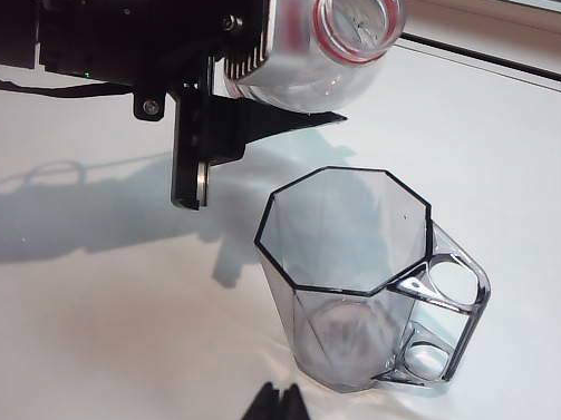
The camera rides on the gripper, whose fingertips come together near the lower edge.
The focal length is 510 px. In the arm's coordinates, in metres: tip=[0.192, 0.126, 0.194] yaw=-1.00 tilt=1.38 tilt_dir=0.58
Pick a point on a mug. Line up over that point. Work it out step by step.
Mug: pixel (347, 267)
Going straight down, the gripper lands: below the picture
Offset right in the picture ≈ 0.014 m
Offset up in the picture ≈ 0.148 m
Picture right, in the arm's axes = (cos(yaw), sin(yaw)) = (cos(-1.00), sin(-1.00)) = (0.540, -0.841)
Picture up, in the arm's axes = (-sin(yaw), cos(yaw)) = (0.841, 0.540)
Move = offset right × picture right + offset up × picture up = 0.014 × (0.540, -0.841) + 0.148 × (0.841, 0.540) = (0.132, 0.068) m
Target = tip + move = (0.192, 0.126) + (0.132, 0.068) = (0.324, 0.194) m
Distance to move = √(0.132² + 0.068²) = 0.148 m
Lined up before the move (within 0.02 m)? 0.148 ≥ 0.02, so no
